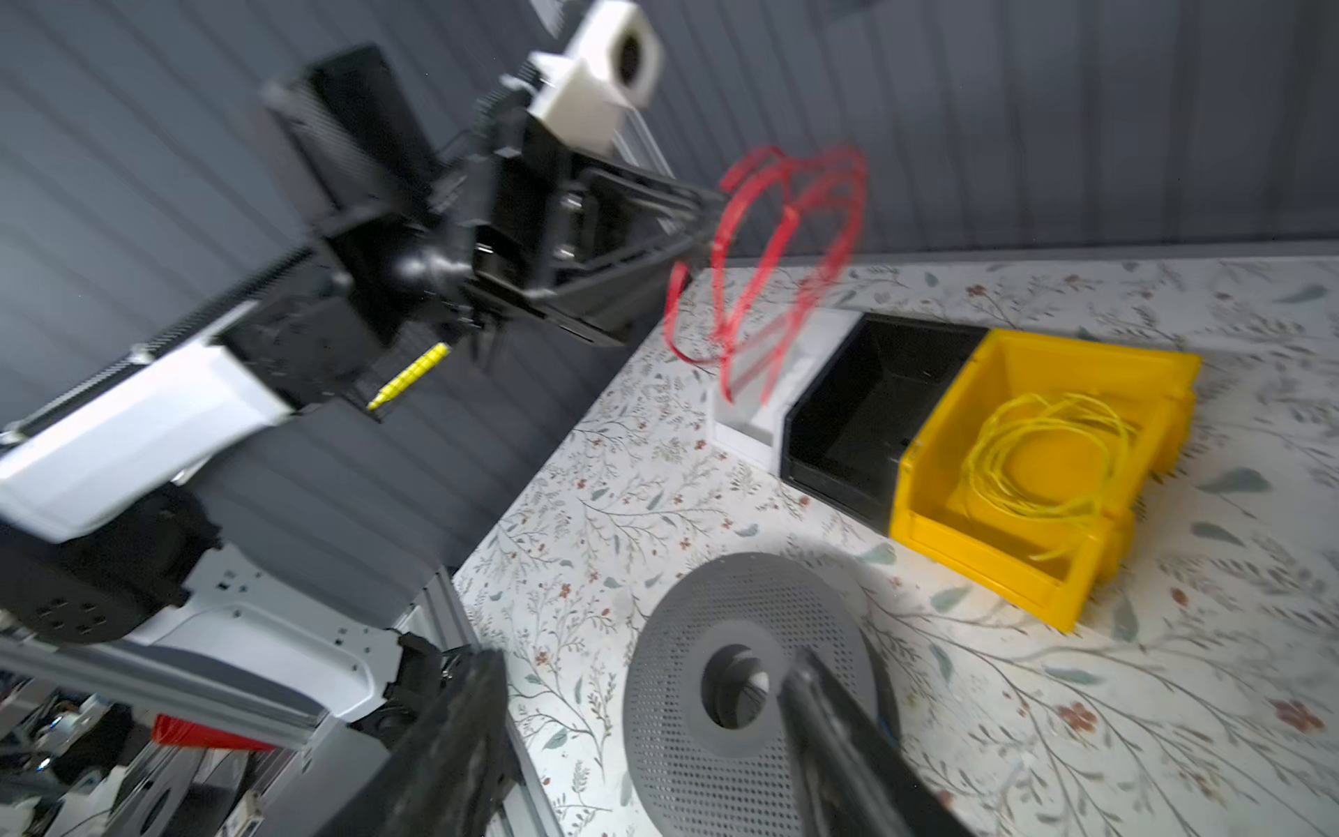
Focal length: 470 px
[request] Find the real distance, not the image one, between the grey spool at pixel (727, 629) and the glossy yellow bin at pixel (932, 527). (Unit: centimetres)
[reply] 17.5 centimetres.
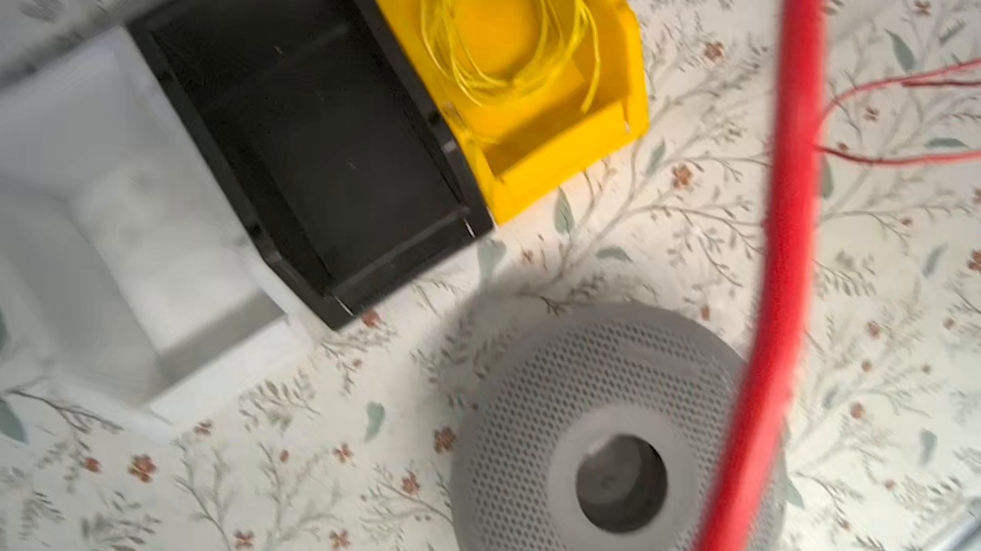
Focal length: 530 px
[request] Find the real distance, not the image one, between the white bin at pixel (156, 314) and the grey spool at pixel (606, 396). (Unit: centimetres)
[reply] 30.1 centimetres.
